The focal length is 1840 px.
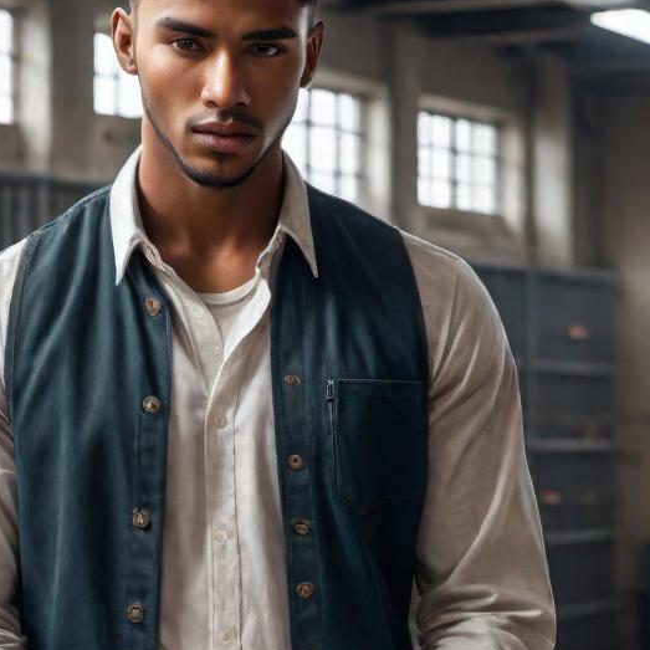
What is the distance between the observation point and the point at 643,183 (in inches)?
526

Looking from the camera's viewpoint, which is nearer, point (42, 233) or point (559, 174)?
point (42, 233)

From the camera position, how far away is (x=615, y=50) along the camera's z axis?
12.6m

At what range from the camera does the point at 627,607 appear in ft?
42.9

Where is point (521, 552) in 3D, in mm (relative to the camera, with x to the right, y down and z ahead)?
(202, 234, 1893)

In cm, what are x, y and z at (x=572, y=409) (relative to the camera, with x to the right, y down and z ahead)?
(167, 57, 1251)

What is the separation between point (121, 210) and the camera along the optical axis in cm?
190

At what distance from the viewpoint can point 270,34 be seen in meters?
1.80

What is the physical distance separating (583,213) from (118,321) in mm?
11671

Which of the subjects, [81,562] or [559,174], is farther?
[559,174]

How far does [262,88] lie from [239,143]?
0.06m

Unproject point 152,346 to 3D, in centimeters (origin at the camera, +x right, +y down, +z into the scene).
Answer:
(-17, 2, 184)

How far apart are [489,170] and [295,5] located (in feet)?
35.4

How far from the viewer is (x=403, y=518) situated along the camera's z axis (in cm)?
186

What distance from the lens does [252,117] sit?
1.79 metres

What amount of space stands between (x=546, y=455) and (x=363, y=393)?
33.8 feet

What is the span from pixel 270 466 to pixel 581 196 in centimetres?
1170

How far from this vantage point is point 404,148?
11.3 meters

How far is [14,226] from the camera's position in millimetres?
7951

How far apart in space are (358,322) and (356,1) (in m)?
9.10

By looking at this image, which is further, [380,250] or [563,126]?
[563,126]
